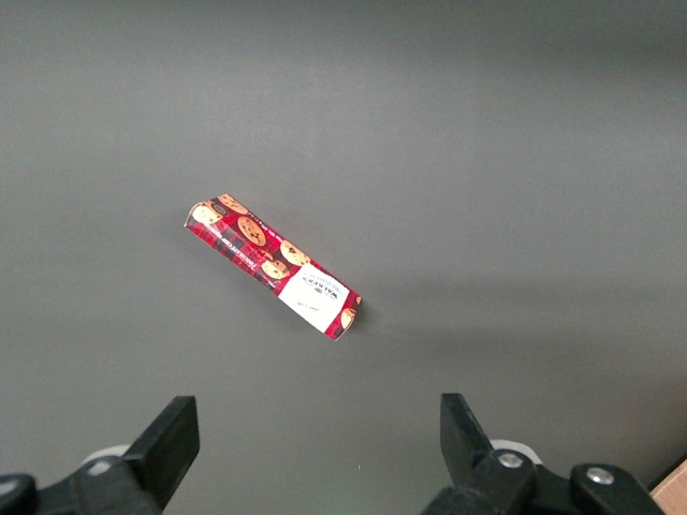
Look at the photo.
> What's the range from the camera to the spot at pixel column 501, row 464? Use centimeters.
9.5 cm.
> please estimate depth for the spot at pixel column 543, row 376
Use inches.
24.0 in.
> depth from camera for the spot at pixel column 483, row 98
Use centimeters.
52.7 cm.
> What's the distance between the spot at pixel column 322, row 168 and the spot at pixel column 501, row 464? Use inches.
19.2 in.
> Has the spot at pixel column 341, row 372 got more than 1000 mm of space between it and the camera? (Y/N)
N.
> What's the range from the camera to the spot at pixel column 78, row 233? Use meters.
0.560 m.
